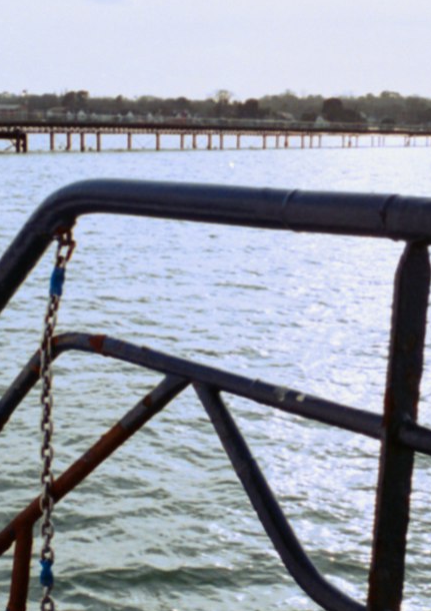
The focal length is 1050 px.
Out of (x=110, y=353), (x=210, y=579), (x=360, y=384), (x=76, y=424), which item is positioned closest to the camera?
(x=110, y=353)

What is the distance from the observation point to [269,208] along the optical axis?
5.47ft

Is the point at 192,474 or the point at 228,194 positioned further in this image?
the point at 192,474

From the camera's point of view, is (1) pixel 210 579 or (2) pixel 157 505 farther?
(2) pixel 157 505

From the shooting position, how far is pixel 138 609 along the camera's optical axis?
784cm

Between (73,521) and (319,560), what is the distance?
2.31 metres

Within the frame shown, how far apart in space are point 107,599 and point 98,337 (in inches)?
243

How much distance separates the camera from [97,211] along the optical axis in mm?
2158

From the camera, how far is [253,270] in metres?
31.3

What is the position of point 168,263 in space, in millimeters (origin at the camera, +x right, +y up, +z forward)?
(-1456, 1277, 32386)

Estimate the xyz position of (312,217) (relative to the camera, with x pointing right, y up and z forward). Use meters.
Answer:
(0.15, 0.13, 1.59)

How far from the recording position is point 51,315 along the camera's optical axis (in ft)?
7.65

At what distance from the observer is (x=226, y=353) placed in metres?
17.7

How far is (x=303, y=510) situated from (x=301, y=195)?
870 cm

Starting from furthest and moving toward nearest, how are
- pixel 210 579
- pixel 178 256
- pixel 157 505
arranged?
pixel 178 256 → pixel 157 505 → pixel 210 579

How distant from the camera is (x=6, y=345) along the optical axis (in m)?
17.8

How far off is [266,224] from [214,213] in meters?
0.12

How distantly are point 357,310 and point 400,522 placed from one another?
75.6 feet

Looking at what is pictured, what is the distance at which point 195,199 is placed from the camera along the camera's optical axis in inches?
71.8

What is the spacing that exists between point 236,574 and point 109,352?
22.1 feet

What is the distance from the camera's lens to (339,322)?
22.3 m

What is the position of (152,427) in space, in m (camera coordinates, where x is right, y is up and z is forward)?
(-0.78, -1.50, 12.99)

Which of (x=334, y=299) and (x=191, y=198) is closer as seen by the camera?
(x=191, y=198)
